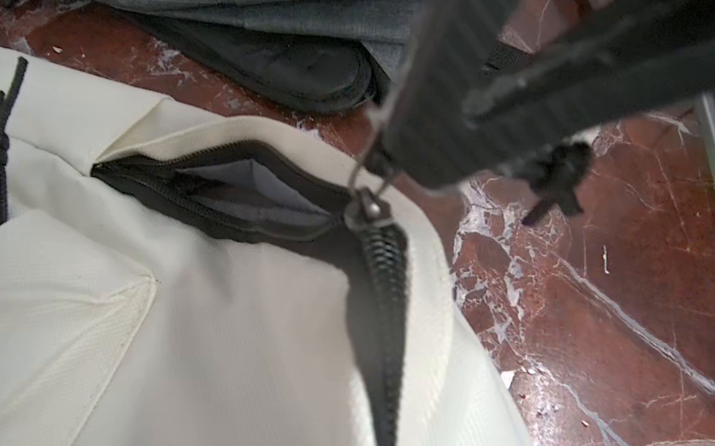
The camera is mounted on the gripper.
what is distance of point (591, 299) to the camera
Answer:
26.3 cm from the camera.
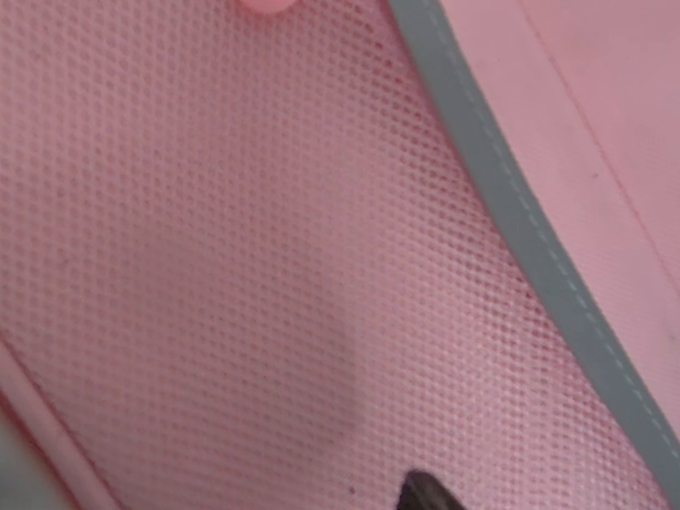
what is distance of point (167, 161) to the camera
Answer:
9.6 cm from the camera.
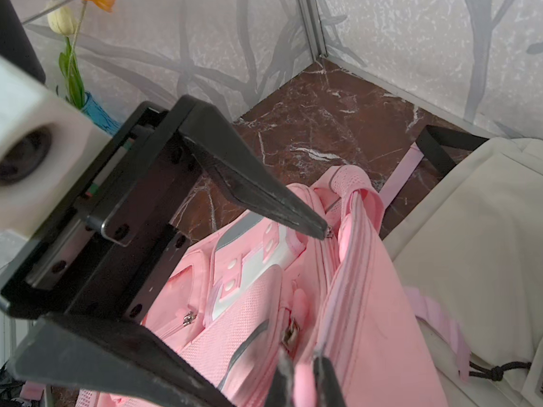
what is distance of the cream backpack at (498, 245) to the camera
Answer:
34.6 cm from the camera.
